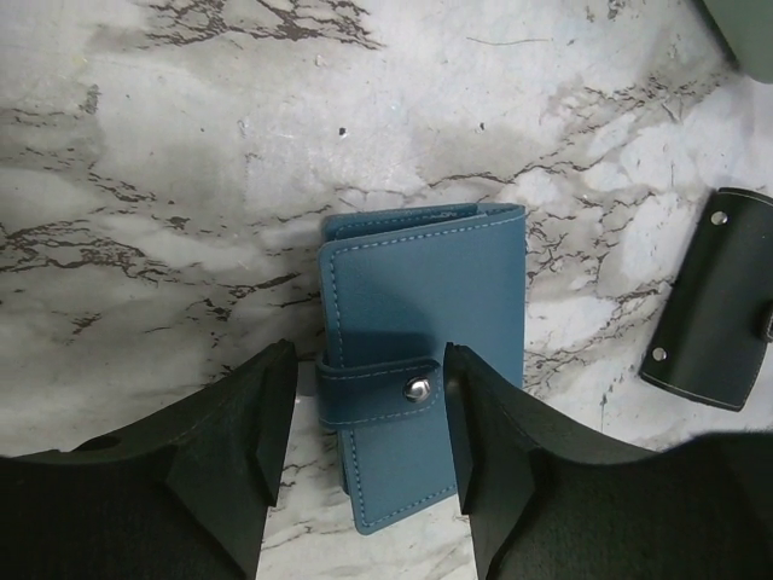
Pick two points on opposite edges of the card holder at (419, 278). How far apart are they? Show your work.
Real size ≈ 10.8 cm
Edge pixels: (421, 208), (421, 509)
Apparent size = 509 − 208 = 301 px
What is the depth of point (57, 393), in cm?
12.6
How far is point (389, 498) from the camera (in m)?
0.164
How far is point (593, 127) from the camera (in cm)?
19.1
